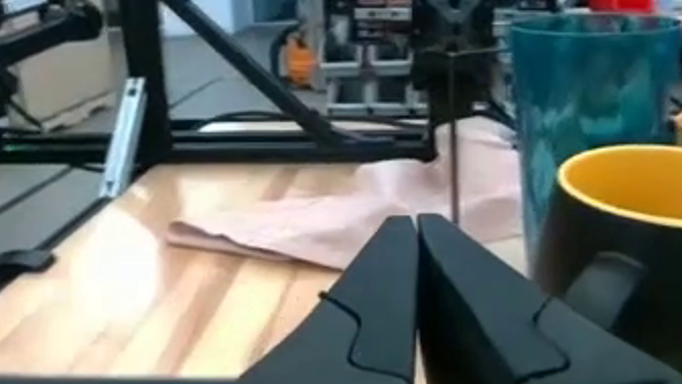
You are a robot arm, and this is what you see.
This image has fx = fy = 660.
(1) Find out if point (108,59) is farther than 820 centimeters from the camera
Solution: no
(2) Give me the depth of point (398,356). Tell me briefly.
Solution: Measured from the camera, point (398,356) is 6.3 centimeters away.
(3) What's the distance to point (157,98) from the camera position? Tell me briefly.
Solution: From where the picture was taken, point (157,98) is about 77.7 centimeters away.
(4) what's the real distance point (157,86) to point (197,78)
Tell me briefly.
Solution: The Euclidean distance from point (157,86) to point (197,78) measures 348.3 centimeters.
